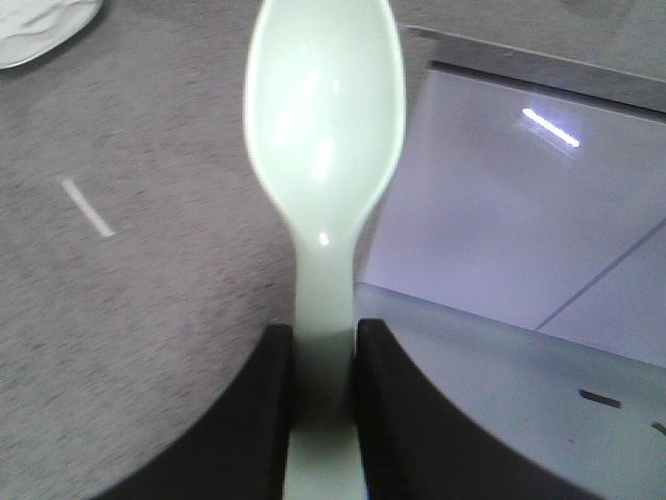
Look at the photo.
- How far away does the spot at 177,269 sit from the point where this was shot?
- About 42.0 cm from the camera.
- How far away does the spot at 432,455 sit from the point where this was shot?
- About 6.8 cm from the camera.
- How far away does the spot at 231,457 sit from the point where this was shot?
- About 6.8 cm from the camera.
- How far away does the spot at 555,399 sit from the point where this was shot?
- About 118.1 cm from the camera.
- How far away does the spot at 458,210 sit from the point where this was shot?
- About 87.0 cm from the camera.
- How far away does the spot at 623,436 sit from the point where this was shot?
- About 114.8 cm from the camera.
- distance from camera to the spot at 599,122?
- The camera is 65.9 cm from the spot at 599,122.
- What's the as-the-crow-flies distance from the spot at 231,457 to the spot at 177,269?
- Looks like 36.8 cm.
